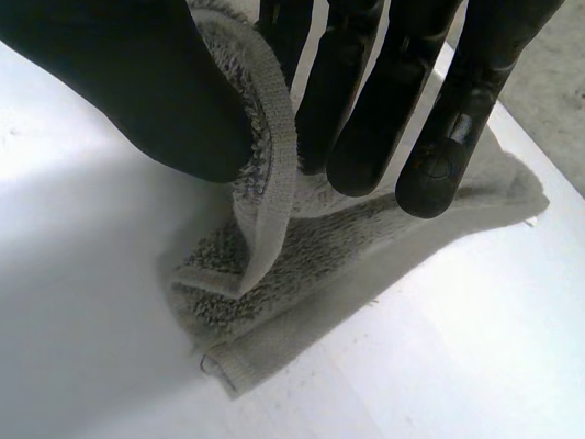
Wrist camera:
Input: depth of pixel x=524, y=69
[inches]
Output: 22.6 inches
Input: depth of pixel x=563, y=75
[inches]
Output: 21.6 inches
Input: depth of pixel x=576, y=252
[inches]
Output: 18.7 inches
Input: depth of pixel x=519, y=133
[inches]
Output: 22.7 inches
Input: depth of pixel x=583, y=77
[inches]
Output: 21.1 inches
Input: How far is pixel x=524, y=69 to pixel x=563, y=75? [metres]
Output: 0.048 metres
